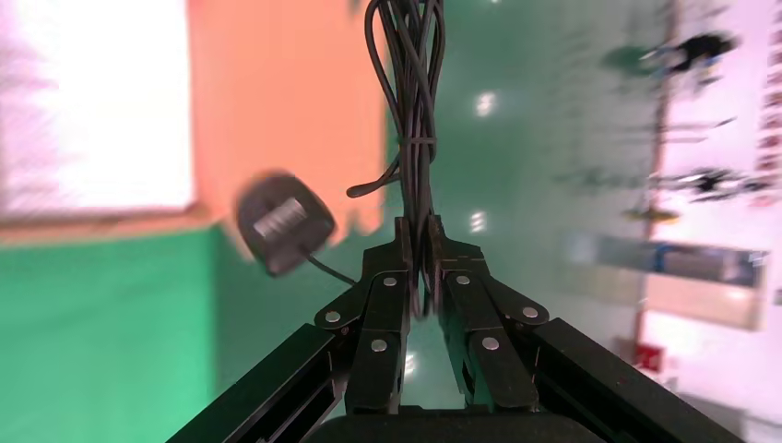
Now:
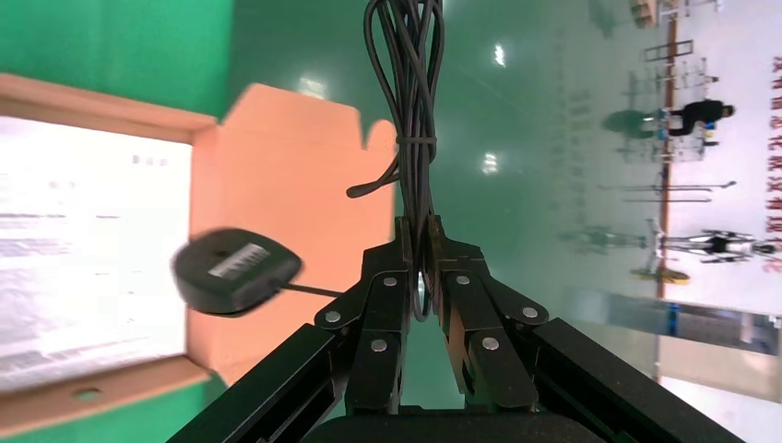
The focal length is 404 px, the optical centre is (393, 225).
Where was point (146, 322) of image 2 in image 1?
[156, 191]
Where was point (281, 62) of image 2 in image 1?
out of view
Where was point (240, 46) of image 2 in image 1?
out of view
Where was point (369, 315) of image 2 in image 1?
on the gripper
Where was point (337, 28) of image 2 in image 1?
out of view
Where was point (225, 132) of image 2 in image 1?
[219, 9]
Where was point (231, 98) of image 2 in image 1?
out of view
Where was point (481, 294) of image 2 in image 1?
on the gripper
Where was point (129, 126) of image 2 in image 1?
out of view
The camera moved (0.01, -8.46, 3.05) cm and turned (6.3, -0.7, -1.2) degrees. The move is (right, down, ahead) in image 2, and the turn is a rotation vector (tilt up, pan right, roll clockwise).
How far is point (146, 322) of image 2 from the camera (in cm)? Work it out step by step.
Match in image 1: (156, 191)
Lens distortion: small
With the camera's turn undone = (156, 191) rotated by (-6.3, 0.7, 1.2) degrees = (164, 231)
Disparity in y = 231 - 322 = -91 px
Pixels from centre = 231 - 225 = 6 px
Depth = (focal length * move down - pixels from centre * move ahead) / disparity = (404 * (-8.46) - 6 * 3.05) / (-91) = (-3417.84 - 18.3) / (-91) = -3436.14 / (-91) = 37.8 cm
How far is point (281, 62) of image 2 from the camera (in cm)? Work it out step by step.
Match in image 1: out of view, so can't triangulate
Depth by eye: about 48.5 cm
